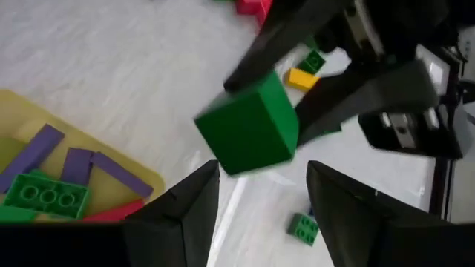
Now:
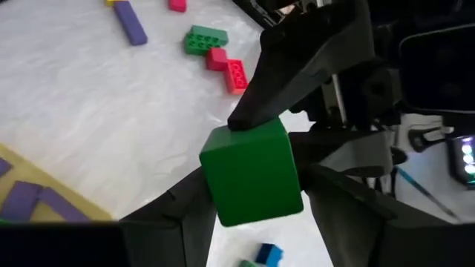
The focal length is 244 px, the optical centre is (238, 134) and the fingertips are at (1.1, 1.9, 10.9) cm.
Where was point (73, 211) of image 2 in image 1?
[124, 172]
